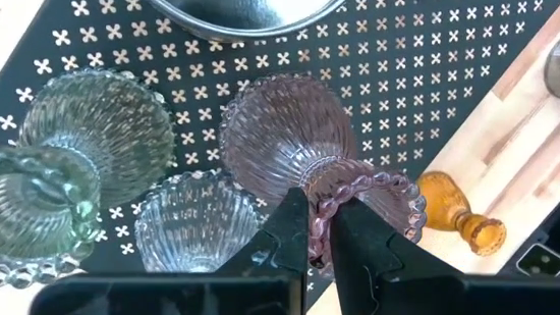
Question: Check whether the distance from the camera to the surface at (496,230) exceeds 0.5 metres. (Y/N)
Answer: N.

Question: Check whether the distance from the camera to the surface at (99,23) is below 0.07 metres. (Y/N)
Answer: N.

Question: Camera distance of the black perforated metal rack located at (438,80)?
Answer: Approximately 0.194 metres.

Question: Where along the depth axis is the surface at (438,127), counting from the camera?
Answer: Approximately 0.203 metres.

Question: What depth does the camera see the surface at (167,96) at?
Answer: Approximately 0.167 metres.

